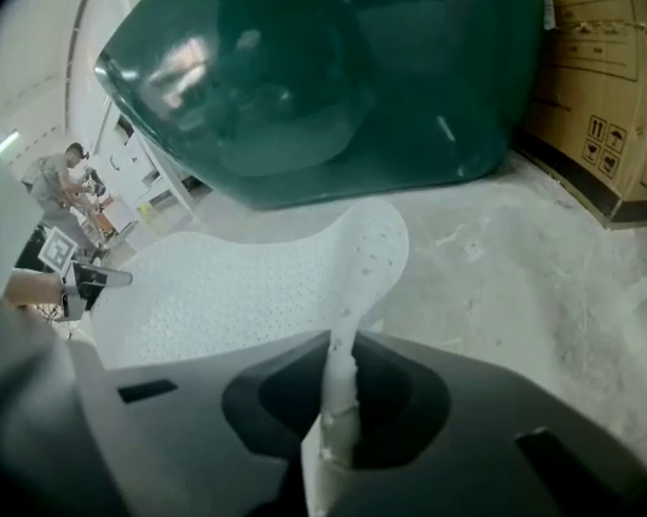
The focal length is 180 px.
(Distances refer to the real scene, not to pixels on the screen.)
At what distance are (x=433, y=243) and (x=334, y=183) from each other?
0.780 ft

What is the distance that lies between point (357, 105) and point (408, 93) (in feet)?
0.276

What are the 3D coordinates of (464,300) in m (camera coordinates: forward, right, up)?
(0.182, 0.169, -0.054)

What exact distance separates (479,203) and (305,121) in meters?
0.361

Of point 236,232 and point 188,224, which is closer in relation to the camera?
point 236,232

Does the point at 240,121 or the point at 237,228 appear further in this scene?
the point at 237,228

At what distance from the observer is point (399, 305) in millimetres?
210

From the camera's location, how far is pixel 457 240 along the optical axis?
0.775 ft

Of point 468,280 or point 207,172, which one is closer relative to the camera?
point 468,280

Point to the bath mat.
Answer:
[225, 283]

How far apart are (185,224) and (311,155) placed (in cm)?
73.2

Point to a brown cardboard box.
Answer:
[612, 67]

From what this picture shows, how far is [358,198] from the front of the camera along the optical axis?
0.392 m

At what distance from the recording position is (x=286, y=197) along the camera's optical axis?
43.3 cm

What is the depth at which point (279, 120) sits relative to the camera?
0.278m

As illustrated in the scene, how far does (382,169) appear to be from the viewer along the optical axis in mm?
323

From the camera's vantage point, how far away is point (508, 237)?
20.1 cm

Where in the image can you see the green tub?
(323, 67)

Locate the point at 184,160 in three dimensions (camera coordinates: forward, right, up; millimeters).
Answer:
(376, -367, 244)

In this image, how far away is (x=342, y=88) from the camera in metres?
0.215
